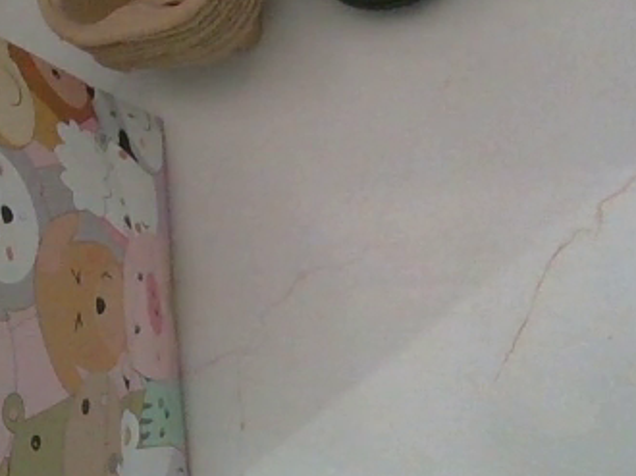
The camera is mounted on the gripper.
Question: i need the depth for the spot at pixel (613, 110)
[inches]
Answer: Looks like 13.0 inches.

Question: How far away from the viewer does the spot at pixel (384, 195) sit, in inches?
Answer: It's 14.2 inches away.

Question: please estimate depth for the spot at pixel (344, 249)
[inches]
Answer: Estimated at 14.3 inches.

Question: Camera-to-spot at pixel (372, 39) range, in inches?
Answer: I'd estimate 14.9 inches.

